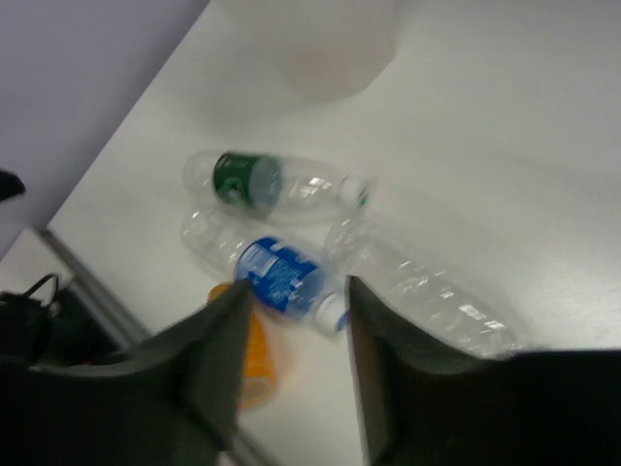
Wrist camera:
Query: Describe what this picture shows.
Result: Clear plastic bottles and an orange object lie on a white surface, with dark gripper fingers in the foreground and a whitish object at the top edge.
Query: How far off is the blue-labelled bottle located at [281, 275] from whoever took this picture? Measure in mm. Number only.
Result: 353
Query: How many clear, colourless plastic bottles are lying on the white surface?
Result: Three
Query: Which one is less deep in the scene, point [379, 227] or point [334, 315]?
Result: point [334, 315]
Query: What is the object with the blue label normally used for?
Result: Holding water or other drinks
